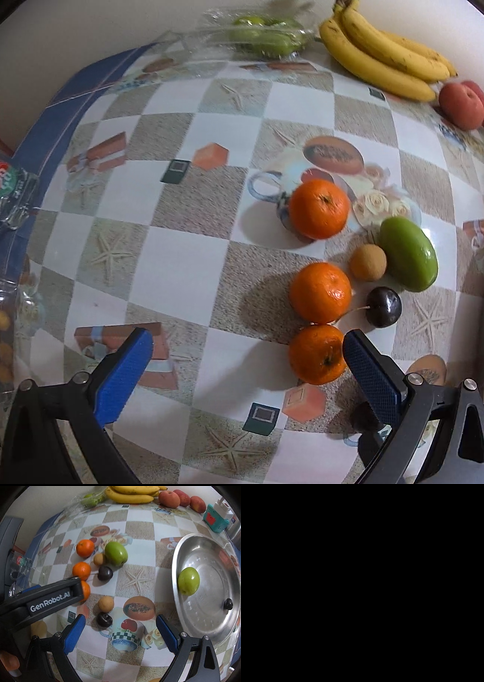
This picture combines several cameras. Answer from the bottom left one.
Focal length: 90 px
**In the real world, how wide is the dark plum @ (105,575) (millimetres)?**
roughly 26 millimetres

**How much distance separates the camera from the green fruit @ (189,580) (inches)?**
Close to 4.2 inches.

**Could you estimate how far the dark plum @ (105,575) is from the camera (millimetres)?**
Maybe 148 millimetres.

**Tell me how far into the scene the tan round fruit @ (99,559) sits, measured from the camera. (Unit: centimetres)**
Depth: 15.3 centimetres.

